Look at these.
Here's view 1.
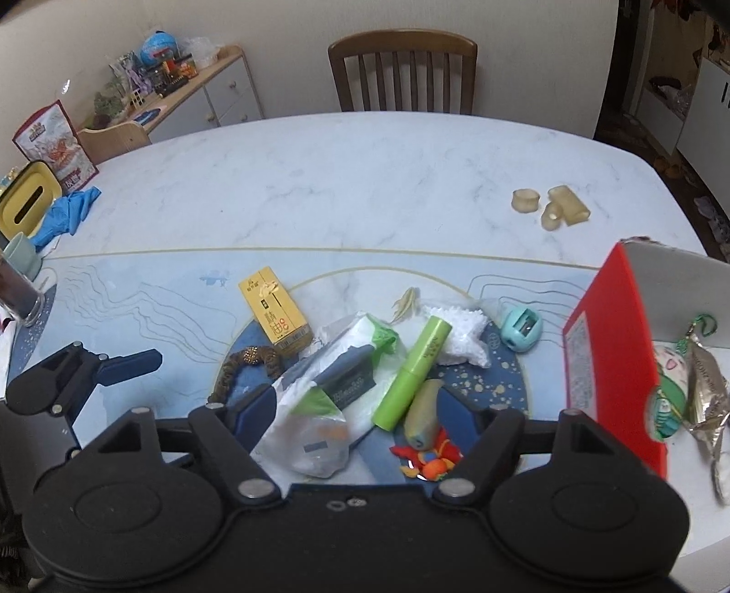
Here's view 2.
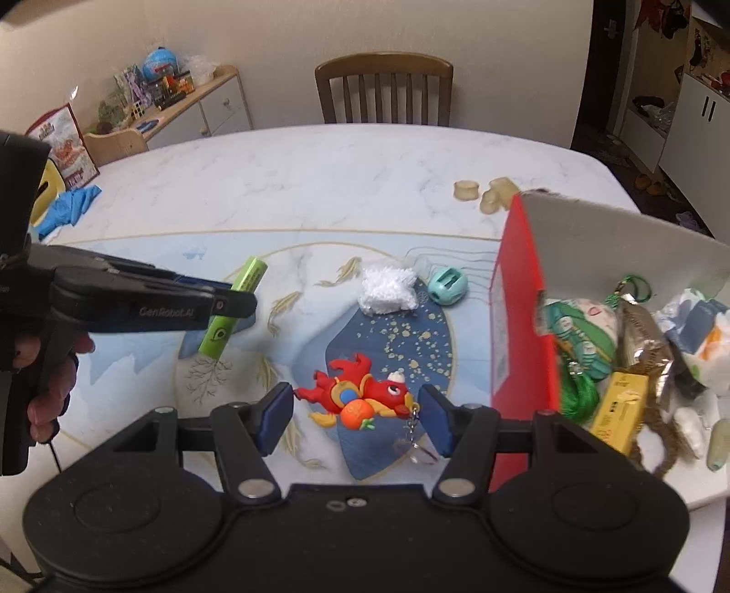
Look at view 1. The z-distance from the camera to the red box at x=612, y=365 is 6.1in.
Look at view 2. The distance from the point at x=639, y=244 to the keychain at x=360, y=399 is 10.4in.
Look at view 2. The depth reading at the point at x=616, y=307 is 9.0in.
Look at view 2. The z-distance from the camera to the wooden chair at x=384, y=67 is 35.0in.
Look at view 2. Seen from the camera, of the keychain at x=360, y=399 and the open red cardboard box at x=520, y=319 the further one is the open red cardboard box.
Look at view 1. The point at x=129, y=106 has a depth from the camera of 27.2in.
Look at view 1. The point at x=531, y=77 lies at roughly 32.7in from the camera.
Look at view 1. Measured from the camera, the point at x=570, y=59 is 28.4in away.
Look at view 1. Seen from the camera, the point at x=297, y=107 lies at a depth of 42.5in.
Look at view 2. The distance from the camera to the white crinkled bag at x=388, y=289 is 11.0in.
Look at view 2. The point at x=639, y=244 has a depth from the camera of 8.2in.
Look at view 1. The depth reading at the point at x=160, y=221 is 15.7in.
